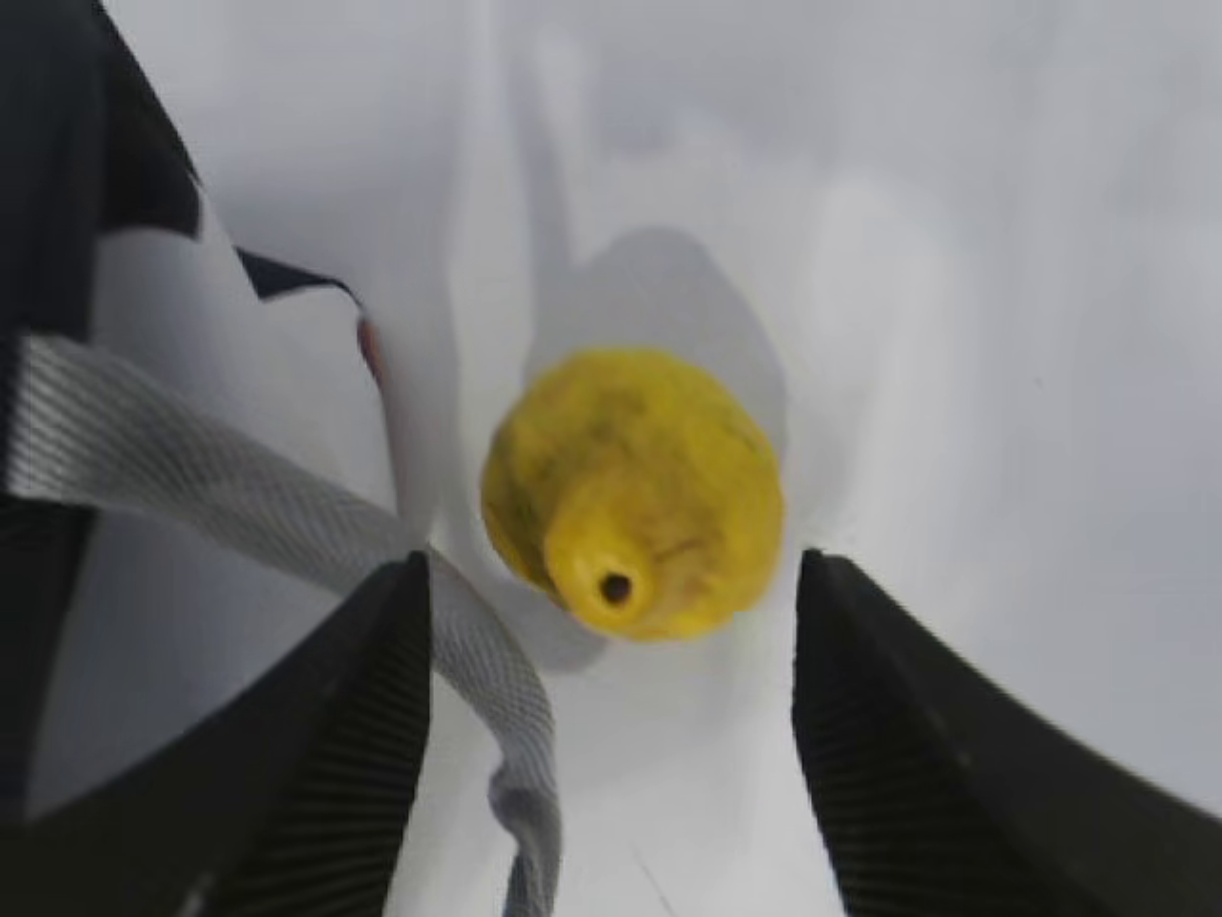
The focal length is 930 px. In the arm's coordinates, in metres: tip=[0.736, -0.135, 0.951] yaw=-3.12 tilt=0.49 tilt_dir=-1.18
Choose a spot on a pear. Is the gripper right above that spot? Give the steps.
Pear: pixel (634, 495)
Spot straight below the gripper: (658, 566)
Offset right in the picture ≈ -0.006 m
Offset up in the picture ≈ 0.013 m
Picture right, in the arm's axes = (cos(yaw), sin(yaw)) = (cos(-3.12), sin(-3.12)) = (-1.000, -0.022)
Picture up, in the arm's axes = (-sin(yaw), cos(yaw)) = (0.022, -1.000)
Move = offset right · picture right + offset up · picture up = -0.006 · (-1.000, -0.022) + 0.013 · (0.022, -1.000) = (0.006, -0.013) m
Target = tip + move = (0.736, -0.135) + (0.006, -0.013) = (0.742, -0.148) m
Distance to move = √(0.006² + (-0.013)²) = 0.014 m
Lined up (within 0.02 m)? 0.014 < 0.02, so yes
